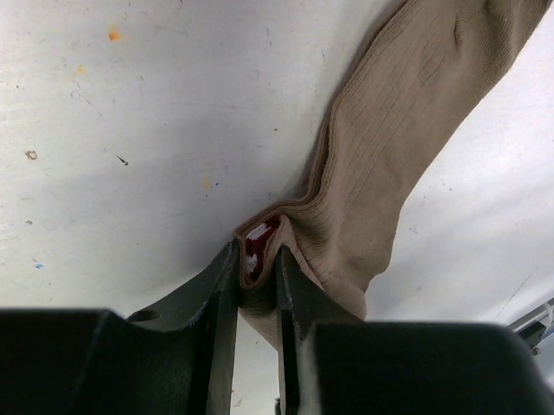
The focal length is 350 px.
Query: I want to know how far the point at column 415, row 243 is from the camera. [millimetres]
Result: It's about 228mm away.
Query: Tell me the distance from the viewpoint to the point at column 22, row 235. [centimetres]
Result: It's about 11.4cm away.
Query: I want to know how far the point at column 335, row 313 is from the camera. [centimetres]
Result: Close to 7.8cm.
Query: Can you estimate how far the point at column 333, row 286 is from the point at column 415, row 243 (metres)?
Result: Around 0.070m.
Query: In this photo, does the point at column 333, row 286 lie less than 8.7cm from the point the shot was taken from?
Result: no
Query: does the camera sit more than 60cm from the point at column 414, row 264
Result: no
